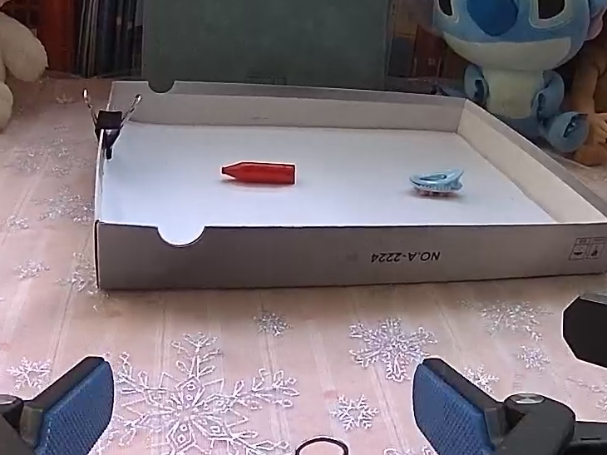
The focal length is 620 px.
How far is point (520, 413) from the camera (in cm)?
9.4
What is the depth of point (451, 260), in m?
0.307
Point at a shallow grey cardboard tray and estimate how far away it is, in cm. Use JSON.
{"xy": [583, 239], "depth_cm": 32.3}
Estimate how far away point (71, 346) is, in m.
0.243
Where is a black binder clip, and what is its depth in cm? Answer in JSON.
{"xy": [106, 119], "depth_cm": 37.7}
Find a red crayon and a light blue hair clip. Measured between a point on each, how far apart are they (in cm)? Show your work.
Red crayon: pixel (245, 171), depth ≈ 38.6 cm
Light blue hair clip: pixel (444, 183), depth ≈ 40.0 cm
Gap in the image plane ≈ 13.1 cm
Depth gap = 40.0 - 38.6 = 1.4 cm
Straight-line distance = √(gap in the image plane² + depth gap²) = √(13.1² + 1.4²) = 13.2 cm
